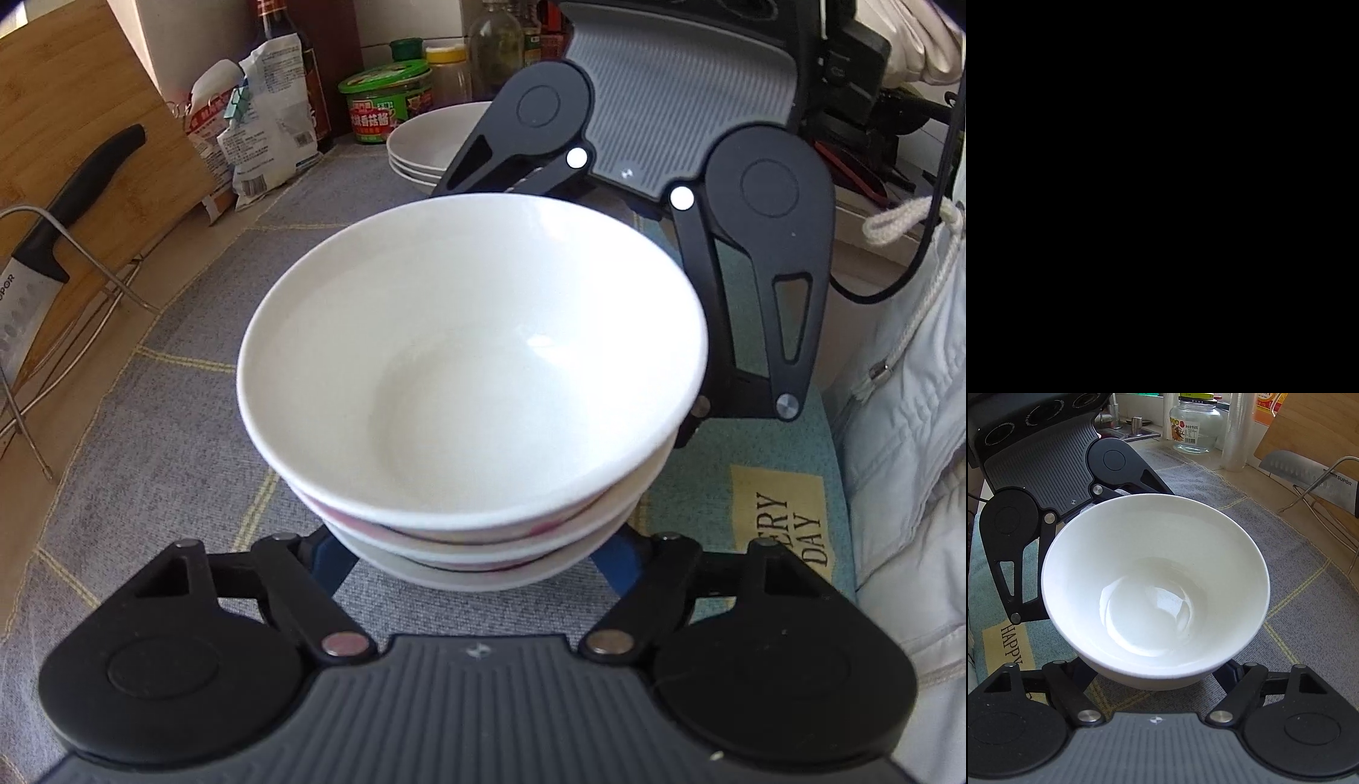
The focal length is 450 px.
Let me know the depth of the grey cloth at pixel (180, 385). A rough figure will do. -> 21 cm
Let me know the depth of the stacked plates at pixel (422, 148). A rough figure will do. -> 33 cm
Let me know the depth of the spot at (138, 652). A rough figure will do. -> 5 cm
